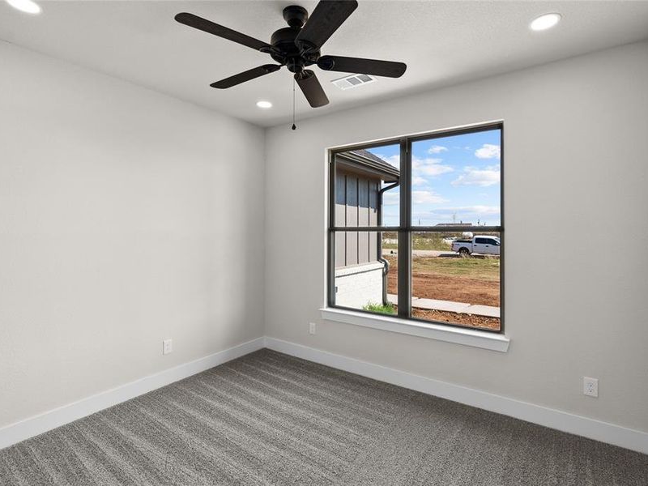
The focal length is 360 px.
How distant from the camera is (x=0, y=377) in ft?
7.53

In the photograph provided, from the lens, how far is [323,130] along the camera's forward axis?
3.68 metres

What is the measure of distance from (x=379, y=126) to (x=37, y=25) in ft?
8.14

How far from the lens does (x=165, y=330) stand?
322 cm

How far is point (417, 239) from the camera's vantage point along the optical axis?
322 cm

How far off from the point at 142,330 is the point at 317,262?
1708 mm

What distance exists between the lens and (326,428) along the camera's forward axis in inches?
97.9

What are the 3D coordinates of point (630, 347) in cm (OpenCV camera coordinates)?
(194, 66, 218)

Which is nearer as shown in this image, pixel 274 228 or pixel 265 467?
pixel 265 467

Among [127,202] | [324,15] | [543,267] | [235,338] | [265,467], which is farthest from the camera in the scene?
[235,338]

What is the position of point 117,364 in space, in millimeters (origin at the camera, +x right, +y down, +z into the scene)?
(-1643, 964, 2883)

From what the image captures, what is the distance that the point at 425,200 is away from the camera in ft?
10.4

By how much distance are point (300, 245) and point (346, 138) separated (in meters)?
1.21

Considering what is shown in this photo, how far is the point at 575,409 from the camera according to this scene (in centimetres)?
236

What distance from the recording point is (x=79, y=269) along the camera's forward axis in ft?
8.70

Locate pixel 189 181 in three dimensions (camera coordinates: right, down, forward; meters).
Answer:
(-1.25, -0.58, 3.37)

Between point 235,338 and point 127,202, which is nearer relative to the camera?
point 127,202

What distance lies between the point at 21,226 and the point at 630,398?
13.3 ft

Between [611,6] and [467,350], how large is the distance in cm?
234

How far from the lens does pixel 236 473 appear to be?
2.04 metres

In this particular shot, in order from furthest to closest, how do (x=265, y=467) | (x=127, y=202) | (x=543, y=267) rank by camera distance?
1. (x=127, y=202)
2. (x=543, y=267)
3. (x=265, y=467)

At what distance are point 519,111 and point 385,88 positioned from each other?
104 centimetres

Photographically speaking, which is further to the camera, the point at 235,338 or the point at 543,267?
the point at 235,338
